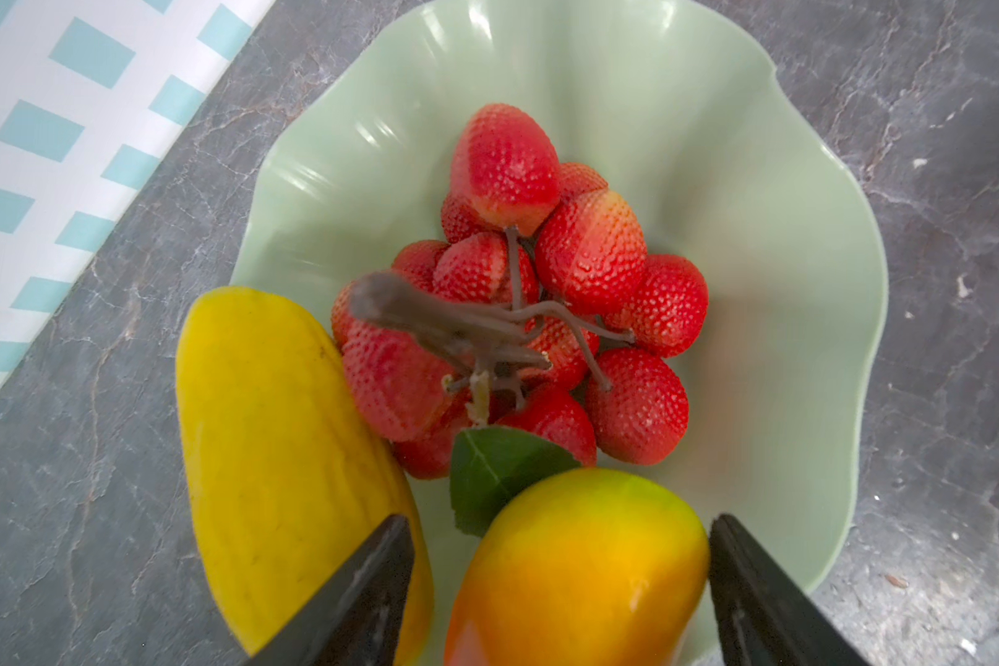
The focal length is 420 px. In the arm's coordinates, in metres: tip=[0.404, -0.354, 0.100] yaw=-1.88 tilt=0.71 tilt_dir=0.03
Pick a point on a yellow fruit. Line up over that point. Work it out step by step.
Yellow fruit: pixel (295, 478)
Where the gripper would land: (553, 543)
Error right in the image: about -0.066 m
Error up in the image: about 0.012 m
Image right, in the arm's axes = (cos(yaw), sin(yaw)) = (cos(-1.88), sin(-1.88)) = (-0.304, -0.953)
Image up, in the arm's axes = (-sin(yaw), cos(yaw)) = (0.953, -0.304)
Move = error right * image right + error up * image up = -0.066 * (-0.304, -0.953) + 0.012 * (0.953, -0.304) = (0.032, 0.059) m
Goal = tip + move = (0.404, -0.354) + (0.032, 0.059) = (0.436, -0.295) m
Distance to move = sqrt(0.032^2 + 0.059^2) = 0.067 m
Lined up before the move (within 0.02 m)? 0.067 >= 0.02, so no
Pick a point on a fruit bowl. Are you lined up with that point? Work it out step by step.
Fruit bowl: pixel (646, 84)
Where the gripper would land: (553, 543)
Error right in the image: about 0.024 m
Error up in the image: about 0.138 m
Image right, in the arm's axes = (cos(yaw), sin(yaw)) = (cos(-1.88), sin(-1.88)) = (-0.304, -0.953)
Image up, in the arm's axes = (-sin(yaw), cos(yaw)) = (0.953, -0.304)
Move = error right * image right + error up * image up = 0.024 * (-0.304, -0.953) + 0.138 * (0.953, -0.304) = (0.124, -0.065) m
Goal = tip + move = (0.404, -0.354) + (0.124, -0.065) = (0.528, -0.419) m
Distance to move = sqrt(0.124^2 + (-0.065)^2) = 0.140 m
Lined up (within 0.02 m)? 0.140 >= 0.02, so no
